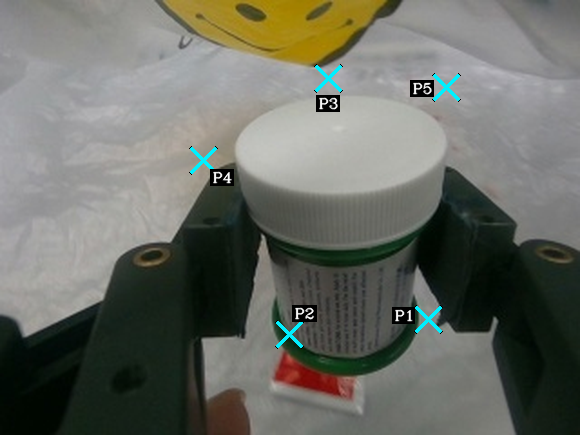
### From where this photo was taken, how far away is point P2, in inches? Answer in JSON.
{"value_in": 4.1}

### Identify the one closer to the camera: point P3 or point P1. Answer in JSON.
{"value": "point P1"}

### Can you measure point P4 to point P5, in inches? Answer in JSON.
{"value_in": 6.1}

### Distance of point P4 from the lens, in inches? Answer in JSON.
{"value_in": 8.2}

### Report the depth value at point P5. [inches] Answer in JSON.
{"value_in": 9.5}

